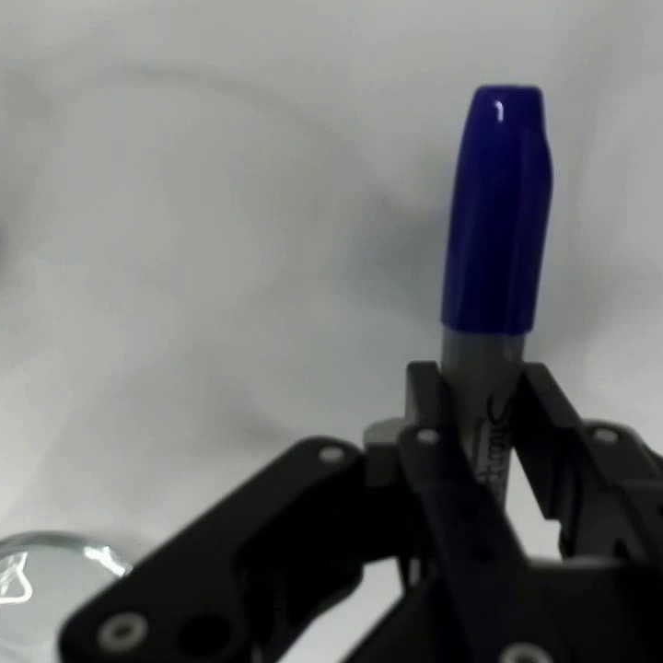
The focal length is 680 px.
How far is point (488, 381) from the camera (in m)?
0.15
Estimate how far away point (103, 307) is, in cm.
23.3
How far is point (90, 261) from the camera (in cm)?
22.5
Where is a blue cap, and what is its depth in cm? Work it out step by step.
Location: (505, 162)
Edges: (487, 332), (513, 86)
Size in pixels = sqrt((513 - 487)**2 + (332 - 86)**2) = 247 px
Actual size ~ 4.9 cm
Distance = focal length * actual size / size in pixels = 680 * 4.9 / 247 = 13.5 cm
